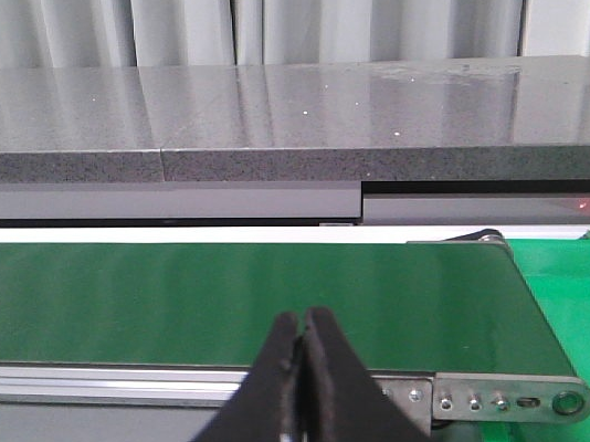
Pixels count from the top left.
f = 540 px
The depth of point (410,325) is 0.333 metres.
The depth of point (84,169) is 0.611 metres.
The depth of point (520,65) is 1.005 metres.
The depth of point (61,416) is 0.378 metres.
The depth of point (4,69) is 1.179 metres.
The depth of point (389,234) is 0.601 metres.
